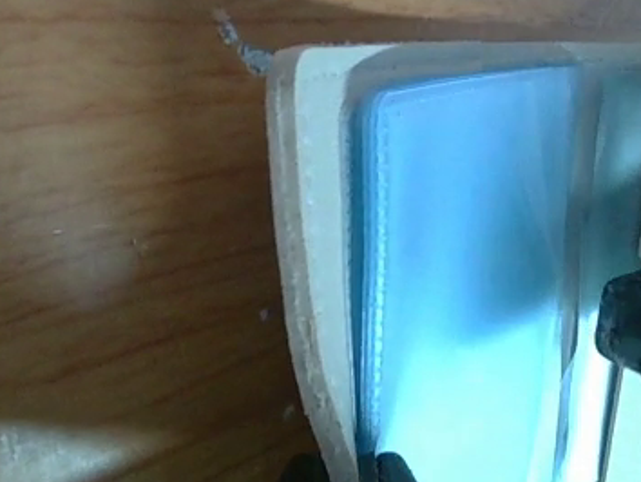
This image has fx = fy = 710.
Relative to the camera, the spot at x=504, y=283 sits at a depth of 113mm.
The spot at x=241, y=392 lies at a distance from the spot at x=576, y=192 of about 70mm.
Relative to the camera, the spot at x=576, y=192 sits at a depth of 126mm.
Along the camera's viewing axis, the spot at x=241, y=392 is 97mm out.
